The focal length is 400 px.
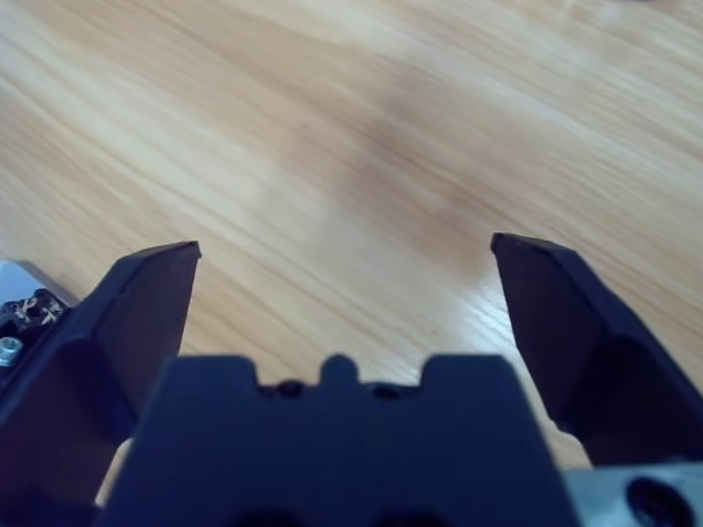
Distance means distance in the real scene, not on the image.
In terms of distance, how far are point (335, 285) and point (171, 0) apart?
186 mm

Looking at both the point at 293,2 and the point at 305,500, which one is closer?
the point at 305,500

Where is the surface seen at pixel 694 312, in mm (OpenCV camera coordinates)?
(152, 22, 180)

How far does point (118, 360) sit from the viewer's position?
78mm

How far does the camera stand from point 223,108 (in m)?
0.219

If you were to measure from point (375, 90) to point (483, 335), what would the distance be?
13.4cm

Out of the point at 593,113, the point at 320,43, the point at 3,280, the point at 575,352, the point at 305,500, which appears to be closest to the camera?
the point at 305,500

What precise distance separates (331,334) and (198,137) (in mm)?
133

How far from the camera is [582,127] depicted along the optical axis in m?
0.184

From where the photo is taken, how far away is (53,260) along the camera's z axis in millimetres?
250

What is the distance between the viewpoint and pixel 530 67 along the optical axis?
0.187 m

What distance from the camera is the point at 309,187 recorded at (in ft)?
0.696

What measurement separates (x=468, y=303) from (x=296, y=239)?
0.095 metres

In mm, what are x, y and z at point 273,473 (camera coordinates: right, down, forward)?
(-9, 24, 44)

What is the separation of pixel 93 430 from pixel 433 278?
158 millimetres

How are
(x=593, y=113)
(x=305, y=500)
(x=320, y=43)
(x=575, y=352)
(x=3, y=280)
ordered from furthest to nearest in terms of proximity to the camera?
1. (x=3, y=280)
2. (x=320, y=43)
3. (x=593, y=113)
4. (x=575, y=352)
5. (x=305, y=500)

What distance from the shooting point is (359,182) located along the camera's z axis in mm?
207

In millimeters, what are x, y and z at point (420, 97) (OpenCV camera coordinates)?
(34, -82, 198)

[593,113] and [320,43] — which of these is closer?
[593,113]

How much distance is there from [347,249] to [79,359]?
149 millimetres

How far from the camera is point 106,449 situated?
0.080 metres

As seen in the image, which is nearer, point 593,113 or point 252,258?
point 593,113

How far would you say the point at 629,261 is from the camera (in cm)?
18.4
